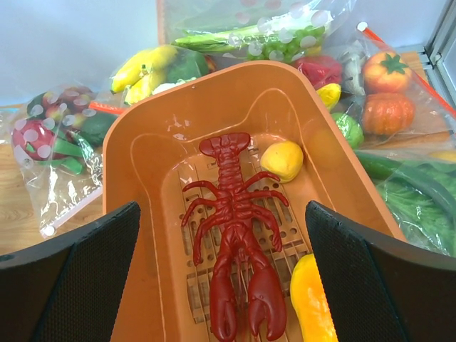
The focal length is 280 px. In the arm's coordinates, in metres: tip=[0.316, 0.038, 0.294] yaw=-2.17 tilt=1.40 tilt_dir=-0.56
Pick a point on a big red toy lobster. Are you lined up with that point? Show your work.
Big red toy lobster: at (235, 209)
Where the gripper would land if it went straight down: (266, 278)
Error right in the picture ≈ -0.037 m
Error up in the picture ≈ 0.091 m
Picture right, in the arm's axes = (cos(yaw), sin(yaw)) = (cos(-2.17), sin(-2.17)) = (-0.564, -0.826)
Picture up, in the arm's axes = (-sin(yaw), cos(yaw)) = (0.826, -0.564)
Move = error right · picture right + error up · picture up = -0.037 · (-0.564, -0.826) + 0.091 · (0.826, -0.564) = (0.096, -0.021) m
Goal = tip + move = (0.316, 0.038) + (0.096, -0.021) = (0.412, 0.017) m
Length of the move = √(0.096² + (-0.021)²) = 0.098 m
Lined up (within 0.02 m)? 0.098 ≥ 0.02, so no
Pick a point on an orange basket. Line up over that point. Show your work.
Orange basket: at (265, 100)
Where the gripper would land if it went straight down: (266, 278)
Error right in the picture ≈ 0.022 m
Error up in the picture ≈ 0.239 m
Picture right, in the arm's axes = (cos(yaw), sin(yaw)) = (cos(-2.17), sin(-2.17)) = (-0.564, -0.826)
Picture up, in the arm's axes = (-sin(yaw), cos(yaw)) = (0.826, -0.564)
Move = error right · picture right + error up · picture up = 0.022 · (-0.564, -0.826) + 0.239 · (0.826, -0.564) = (0.185, -0.153) m
Goal = tip + move = (0.316, 0.038) + (0.185, -0.153) = (0.501, -0.115) m
Length of the move = √(0.185² + (-0.153)²) = 0.240 m
Lined up to begin with (within 0.02 m)? 0.240 ≥ 0.02, so no
